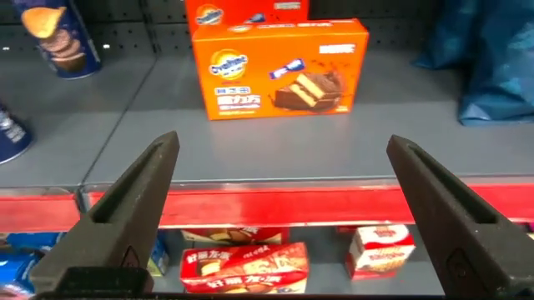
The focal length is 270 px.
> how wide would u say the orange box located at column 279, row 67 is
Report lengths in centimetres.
9.9 centimetres
